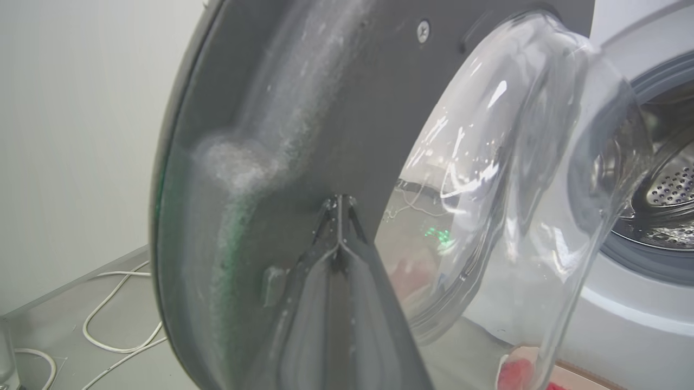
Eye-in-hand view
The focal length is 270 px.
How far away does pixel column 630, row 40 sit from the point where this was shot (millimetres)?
310 millimetres

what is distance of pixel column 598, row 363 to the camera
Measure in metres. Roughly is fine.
0.47 metres

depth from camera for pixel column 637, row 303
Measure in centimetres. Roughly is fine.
41 centimetres

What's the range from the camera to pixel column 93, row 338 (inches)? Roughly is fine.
24 inches

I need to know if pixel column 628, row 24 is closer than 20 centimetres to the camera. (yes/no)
no

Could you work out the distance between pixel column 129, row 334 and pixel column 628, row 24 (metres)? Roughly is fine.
1.07 metres

